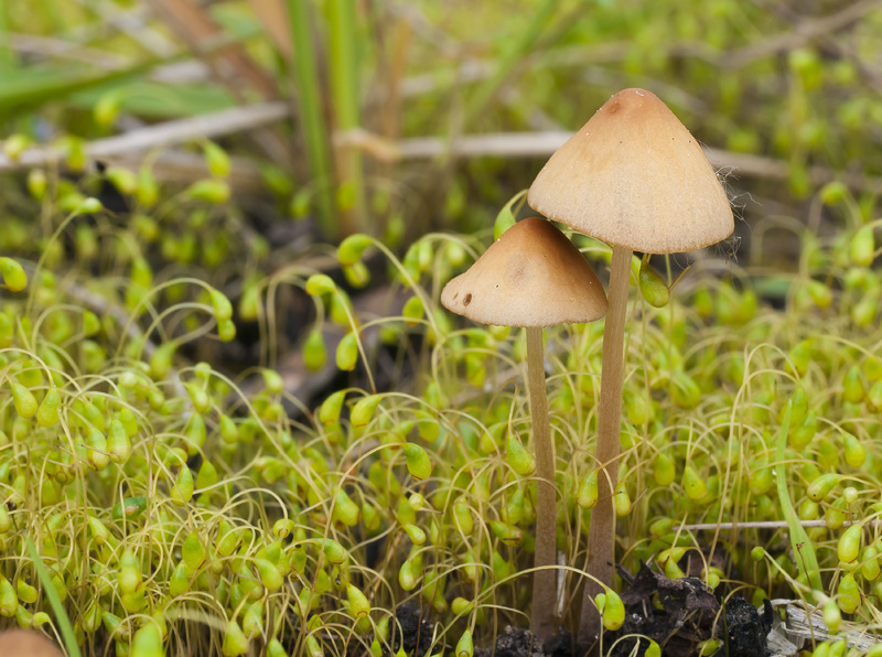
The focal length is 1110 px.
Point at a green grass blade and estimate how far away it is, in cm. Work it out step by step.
Pixel: (791, 514)
Edge pixels: (788, 401), (815, 589)
Span in the image = sqrt((815 - 788)^2 + (589 - 401)^2) = 190 px
True span ≈ 1.7 cm
Depth = focal length * true span / span in the image = 1110 * 1.7 / 190 = 9.9 cm
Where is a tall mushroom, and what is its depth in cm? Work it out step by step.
Pixel: (534, 303)
Edge pixels: (524, 221), (547, 637)
Span in the image = sqrt((547 - 524)^2 + (637 - 221)^2) = 417 px
True span ≈ 3.3 cm
Depth = focal length * true span / span in the image = 1110 * 3.3 / 417 = 8.8 cm
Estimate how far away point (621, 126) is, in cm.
8.7
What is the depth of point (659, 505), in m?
0.116
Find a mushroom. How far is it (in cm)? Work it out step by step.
Pixel: (628, 213)
Edge pixels: (584, 645), (642, 89)
Span in the image = sqrt((642 - 584)^2 + (645 - 89)^2) = 559 px
True span ≈ 4.3 cm
Depth = focal length * true span / span in the image = 1110 * 4.3 / 559 = 8.5 cm
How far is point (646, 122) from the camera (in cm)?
8.7
